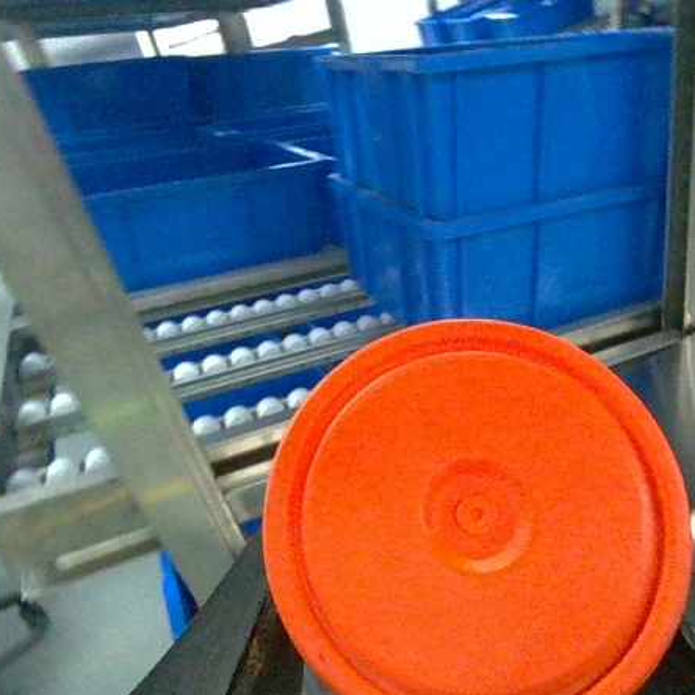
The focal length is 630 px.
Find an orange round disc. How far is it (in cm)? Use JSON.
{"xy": [478, 539], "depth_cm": 6.8}
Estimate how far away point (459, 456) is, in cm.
6.8
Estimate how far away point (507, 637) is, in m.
0.065
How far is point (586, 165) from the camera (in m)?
0.688
